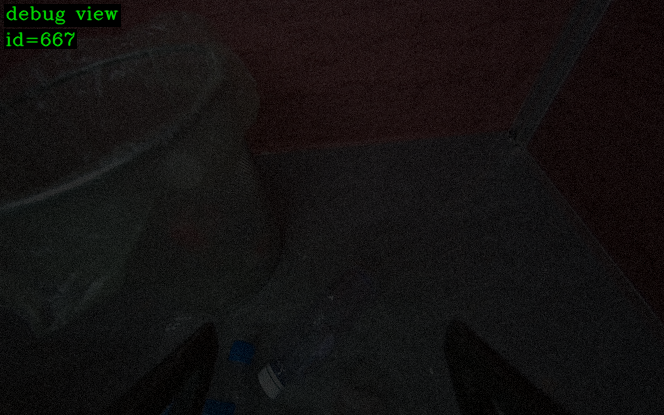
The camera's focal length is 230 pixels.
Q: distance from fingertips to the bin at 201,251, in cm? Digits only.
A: 22.2
